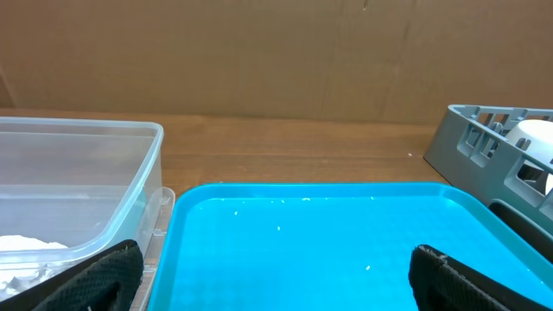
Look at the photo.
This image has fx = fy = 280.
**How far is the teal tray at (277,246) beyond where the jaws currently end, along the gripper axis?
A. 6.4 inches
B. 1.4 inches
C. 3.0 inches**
A

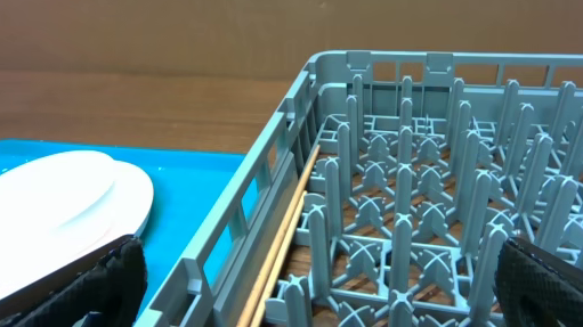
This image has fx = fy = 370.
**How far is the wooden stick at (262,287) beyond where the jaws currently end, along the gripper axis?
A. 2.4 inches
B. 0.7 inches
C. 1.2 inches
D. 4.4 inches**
D

